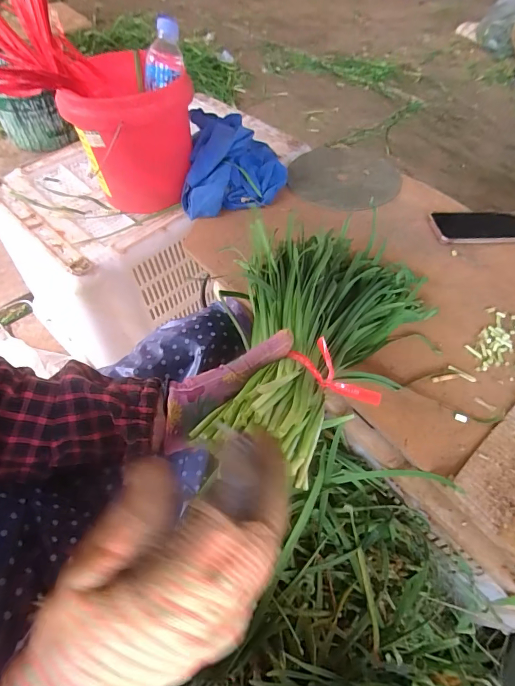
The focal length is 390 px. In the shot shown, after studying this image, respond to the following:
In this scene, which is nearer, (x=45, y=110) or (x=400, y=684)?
(x=400, y=684)

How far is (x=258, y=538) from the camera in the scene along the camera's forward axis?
0.579 feet

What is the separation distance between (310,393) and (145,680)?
20.9cm

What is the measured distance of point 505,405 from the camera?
453mm

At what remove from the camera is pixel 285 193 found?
71.2 cm

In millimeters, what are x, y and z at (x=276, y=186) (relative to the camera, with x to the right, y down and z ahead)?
(35, -284, 703)

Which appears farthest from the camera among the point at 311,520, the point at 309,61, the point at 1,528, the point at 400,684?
the point at 309,61

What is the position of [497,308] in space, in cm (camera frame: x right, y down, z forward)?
(33.7, -4.9, 54.3)

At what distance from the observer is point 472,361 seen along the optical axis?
489mm

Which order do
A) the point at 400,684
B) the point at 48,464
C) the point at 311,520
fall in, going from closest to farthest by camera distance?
the point at 48,464, the point at 311,520, the point at 400,684

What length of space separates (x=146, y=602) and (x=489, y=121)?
216.9cm

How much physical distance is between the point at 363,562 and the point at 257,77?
223.1 cm

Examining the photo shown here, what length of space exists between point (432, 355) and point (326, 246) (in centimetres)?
19.6

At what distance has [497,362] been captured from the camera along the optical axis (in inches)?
19.22

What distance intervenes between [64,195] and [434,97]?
6.339 feet

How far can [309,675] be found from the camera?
388 mm

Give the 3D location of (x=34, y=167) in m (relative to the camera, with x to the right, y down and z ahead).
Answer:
(-0.459, -0.360, 0.793)

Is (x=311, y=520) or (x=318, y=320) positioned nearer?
(x=318, y=320)

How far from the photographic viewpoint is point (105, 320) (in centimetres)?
68.9

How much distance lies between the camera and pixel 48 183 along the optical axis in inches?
30.49

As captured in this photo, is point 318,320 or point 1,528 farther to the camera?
point 318,320

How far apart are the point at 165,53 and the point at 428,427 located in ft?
2.203

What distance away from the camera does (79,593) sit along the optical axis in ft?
0.530
